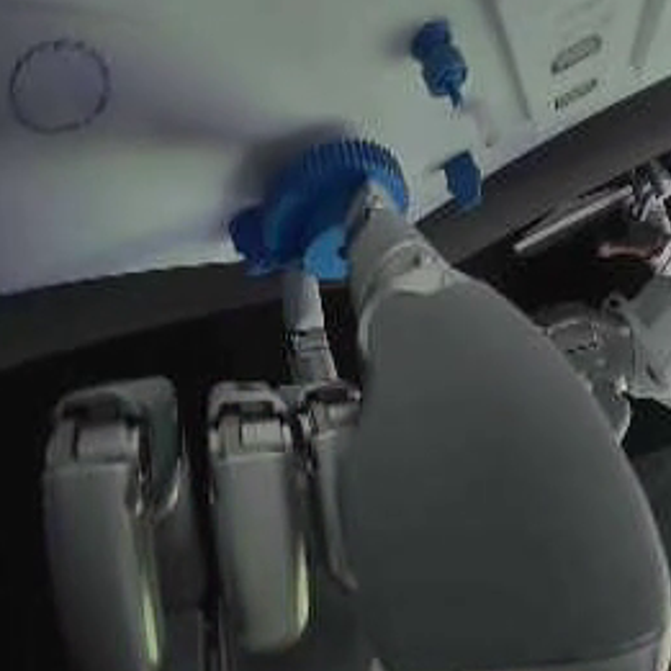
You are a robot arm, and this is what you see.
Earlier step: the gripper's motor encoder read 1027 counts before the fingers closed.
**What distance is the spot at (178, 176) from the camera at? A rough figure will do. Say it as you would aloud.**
Eleven centimetres

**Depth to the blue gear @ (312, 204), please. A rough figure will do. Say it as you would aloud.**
Thirteen centimetres

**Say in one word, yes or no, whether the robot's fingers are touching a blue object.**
Yes

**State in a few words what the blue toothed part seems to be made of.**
Plastic

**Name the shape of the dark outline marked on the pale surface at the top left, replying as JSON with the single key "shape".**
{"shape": "circle"}

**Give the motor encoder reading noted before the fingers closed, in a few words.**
1027 counts

